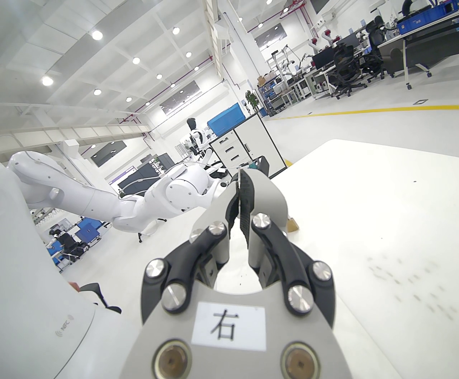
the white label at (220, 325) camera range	5.2 cm
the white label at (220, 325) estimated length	2.2 cm
